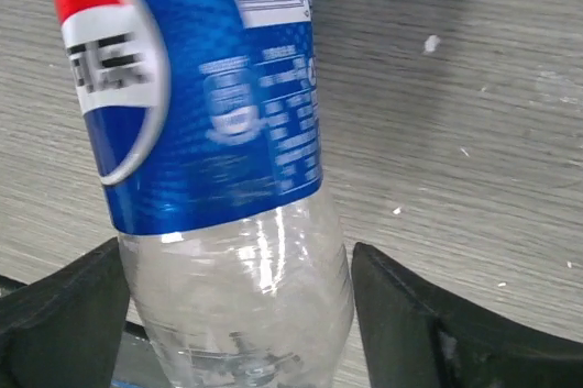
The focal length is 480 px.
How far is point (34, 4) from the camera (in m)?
0.180
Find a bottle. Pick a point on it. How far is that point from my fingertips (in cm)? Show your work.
Where the fingertips would meet: pixel (240, 253), depth ≈ 14.9 cm
Bottle: pixel (184, 8), depth ≈ 9.6 cm
Forward = object depth - fingertip depth = 9.6 - 14.9 = -5.3 cm
Right of the fingertips ≈ -1.0 cm
Down from the fingertips ≈ -5.5 cm
Distance = sqrt(forward^2 + right^2 + down^2) = sqrt((-5.3)^2 + (-1.0)^2 + (-5.5)^2) = 7.7 cm
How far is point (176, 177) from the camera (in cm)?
10.6
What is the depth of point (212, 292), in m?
0.114
